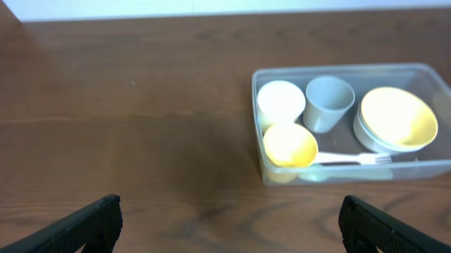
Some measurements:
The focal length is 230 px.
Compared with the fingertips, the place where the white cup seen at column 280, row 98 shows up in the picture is higher.
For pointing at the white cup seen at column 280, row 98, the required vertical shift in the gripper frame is down.
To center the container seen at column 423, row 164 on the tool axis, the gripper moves 26.9 centimetres to the right and 11.0 centimetres down.
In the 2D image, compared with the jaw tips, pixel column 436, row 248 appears lower.
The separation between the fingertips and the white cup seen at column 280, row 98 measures 29.9 centimetres.
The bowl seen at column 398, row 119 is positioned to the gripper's right.
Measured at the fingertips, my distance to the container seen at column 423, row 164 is 34.5 centimetres.
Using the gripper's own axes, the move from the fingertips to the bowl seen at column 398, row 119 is 30.1 centimetres to the right, 9.1 centimetres down and 29.4 centimetres forward.
